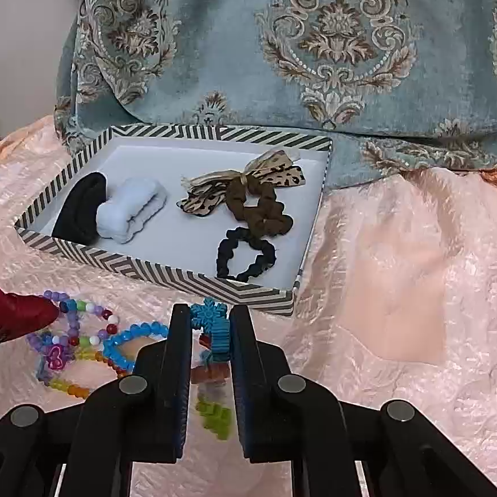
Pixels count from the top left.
<question>Distance of the brown scrunchie at pixel 264,219 from the lens?</question>
<answer>From the lens, the brown scrunchie at pixel 264,219 is about 33.6 centimetres away.</answer>
<question>how wide the brown scrunchie at pixel 264,219 is?</question>
<answer>A grasp on the brown scrunchie at pixel 264,219 requires a jaw opening of about 4.6 centimetres.</answer>
<question>Kindly provide the distance between the striped-rimmed white box at pixel 175,250 and the black scrunchie at pixel 239,235.</question>
<answer>A straight line from the striped-rimmed white box at pixel 175,250 to the black scrunchie at pixel 239,235 would be 6.6 centimetres long.</answer>
